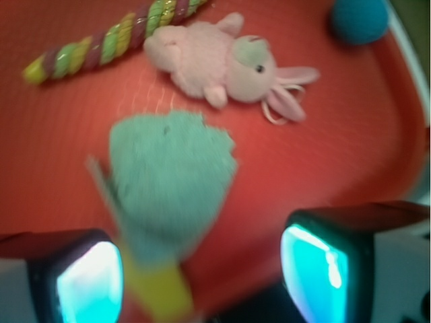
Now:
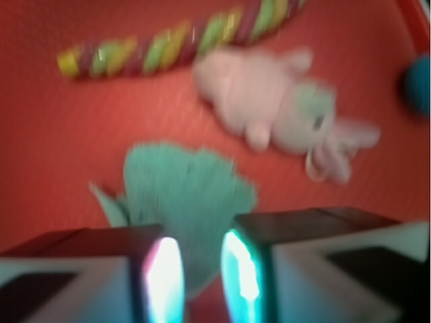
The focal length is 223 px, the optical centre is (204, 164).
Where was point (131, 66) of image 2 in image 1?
[91, 60]
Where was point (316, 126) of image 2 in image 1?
[261, 73]
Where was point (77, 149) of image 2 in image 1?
[60, 147]
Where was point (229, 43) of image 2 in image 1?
[171, 19]
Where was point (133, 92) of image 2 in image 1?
[98, 84]
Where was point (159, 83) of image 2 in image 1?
[119, 70]
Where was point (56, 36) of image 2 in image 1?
[17, 52]
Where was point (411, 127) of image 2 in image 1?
[347, 58]
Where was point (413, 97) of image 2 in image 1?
[340, 30]
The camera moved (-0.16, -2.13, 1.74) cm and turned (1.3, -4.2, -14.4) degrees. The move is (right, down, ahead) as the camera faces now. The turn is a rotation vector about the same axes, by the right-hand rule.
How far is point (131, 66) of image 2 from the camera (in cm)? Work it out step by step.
In image 1: (91, 60)
Lens distortion: too large to triangulate
Depth ≈ 12.4 cm
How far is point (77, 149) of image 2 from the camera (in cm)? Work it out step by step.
In image 1: (60, 147)
Lens distortion: too large to triangulate
Depth ≈ 14.0 cm
